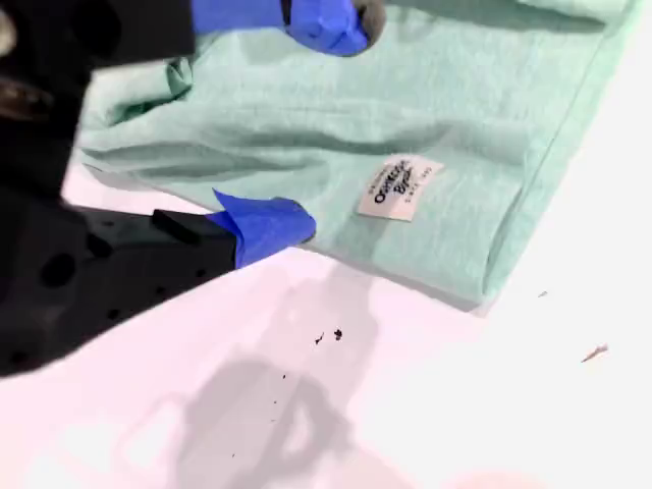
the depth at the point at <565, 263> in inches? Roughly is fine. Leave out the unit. 4
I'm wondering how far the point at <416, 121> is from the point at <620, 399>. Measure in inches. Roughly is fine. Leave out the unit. 3
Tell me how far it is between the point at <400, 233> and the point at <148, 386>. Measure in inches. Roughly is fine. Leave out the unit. 4
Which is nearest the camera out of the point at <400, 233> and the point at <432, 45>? point at <400, 233>
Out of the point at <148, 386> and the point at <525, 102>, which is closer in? point at <525, 102>
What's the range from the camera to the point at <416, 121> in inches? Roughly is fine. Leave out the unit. 5
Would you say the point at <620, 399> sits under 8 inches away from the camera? yes
